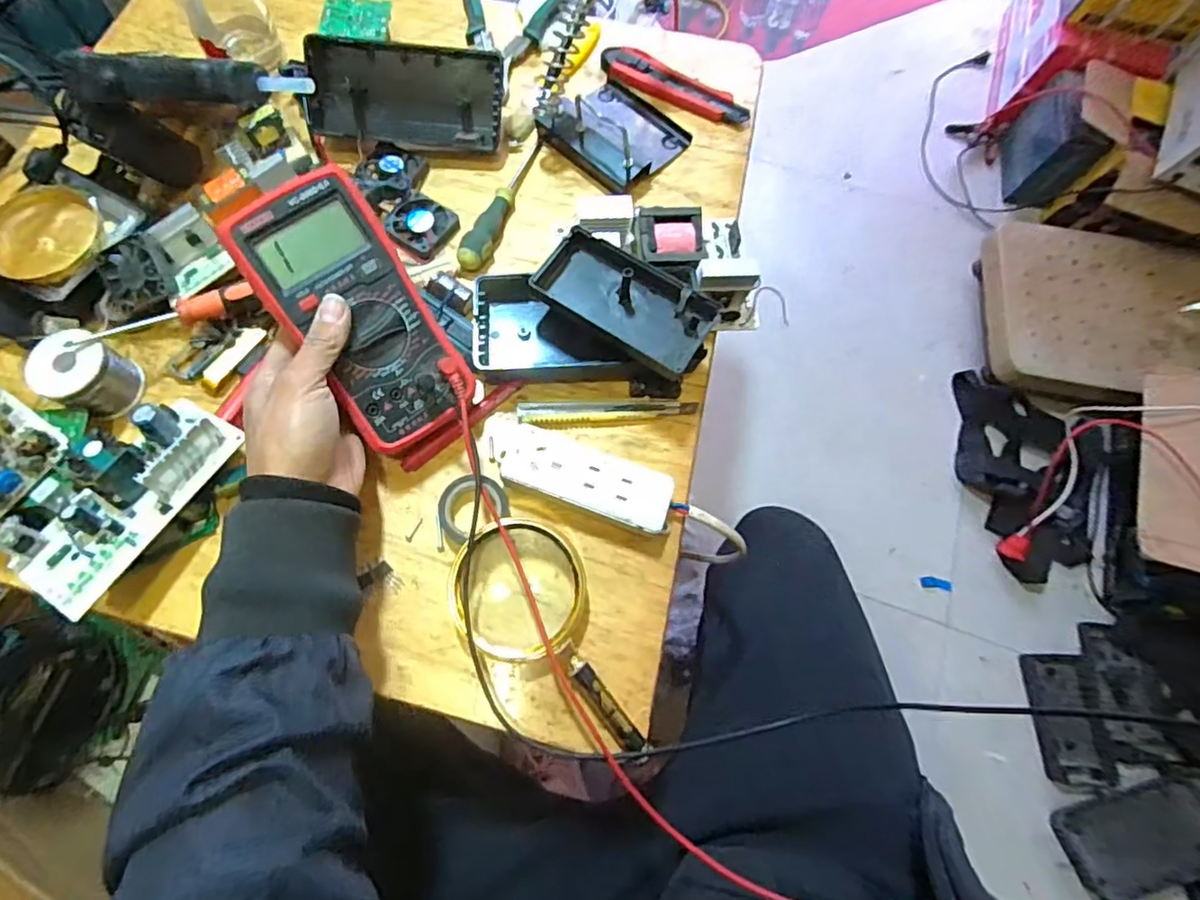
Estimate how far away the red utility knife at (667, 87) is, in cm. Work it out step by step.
Edge pixels: (601, 53), (749, 119)
Physical size parallel to the image plane ~ 15.6 cm
Size in pixels = sqrt((749 - 601)**2 + (119 - 53)**2) = 162 px
Focal length ~ 600 px
Depth = focal length * physical size / size in pixels = 600 * 15.6 / 162 = 57.8 cm
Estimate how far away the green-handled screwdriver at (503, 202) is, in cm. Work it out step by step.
Edge pixels: (535, 136), (465, 276)
Physical size parallel to the image plane ~ 13.7 cm
Size in pixels = sqrt((535 - 465)**2 + (276 - 136)**2) = 157 px
Depth = focal length * physical size / size in pixels = 600 * 13.7 / 157 = 52.4 cm
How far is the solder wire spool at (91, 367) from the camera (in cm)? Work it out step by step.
Edge pixels: (28, 353), (145, 389)
Physical size parallel to the image plane ~ 9.1 cm
Size in pixels = sqrt((145 - 28)**2 + (389 - 353)**2) = 122 px
Depth = focal length * physical size / size in pixels = 600 * 9.1 / 122 = 44.8 cm
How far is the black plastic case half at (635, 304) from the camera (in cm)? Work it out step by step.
Edge pixels: (552, 254), (703, 353)
Physical size parallel to the image plane ~ 13.3 cm
Size in pixels = sqrt((703 - 552)**2 + (353 - 254)**2) = 181 px
Depth = focal length * physical size / size in pixels = 600 * 13.3 / 181 = 44.1 cm
